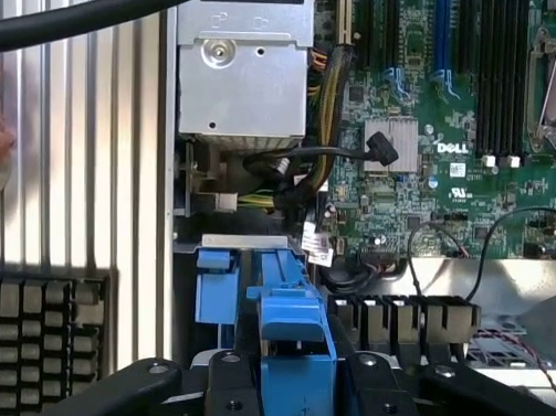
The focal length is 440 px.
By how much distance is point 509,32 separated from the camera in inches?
14.37

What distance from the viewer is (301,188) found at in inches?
11.63

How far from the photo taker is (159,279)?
37.7 centimetres

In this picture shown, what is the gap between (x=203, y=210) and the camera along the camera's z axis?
247 millimetres

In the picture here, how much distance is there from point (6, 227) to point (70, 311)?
0.099 m

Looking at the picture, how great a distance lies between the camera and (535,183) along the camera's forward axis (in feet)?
1.247

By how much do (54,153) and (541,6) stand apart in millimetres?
434

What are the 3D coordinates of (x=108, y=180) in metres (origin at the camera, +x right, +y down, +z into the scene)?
(-0.149, -0.024, 0.374)

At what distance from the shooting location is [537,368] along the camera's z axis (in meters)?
0.306

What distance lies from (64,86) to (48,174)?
0.259 feet

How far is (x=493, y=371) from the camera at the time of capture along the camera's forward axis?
0.300m

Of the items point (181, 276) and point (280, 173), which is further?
point (280, 173)

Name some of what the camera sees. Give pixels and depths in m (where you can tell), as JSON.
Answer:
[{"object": "disk", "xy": [295, 322], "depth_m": 0.120}, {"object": "thick black cable", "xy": [101, 8]}]

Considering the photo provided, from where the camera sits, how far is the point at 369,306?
299mm

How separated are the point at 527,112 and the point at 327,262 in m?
0.222

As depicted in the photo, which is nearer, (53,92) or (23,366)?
(23,366)

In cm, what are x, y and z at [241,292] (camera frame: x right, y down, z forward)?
(-2.0, 4.6, 23.5)

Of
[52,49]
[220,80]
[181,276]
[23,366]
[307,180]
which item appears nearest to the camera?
[220,80]
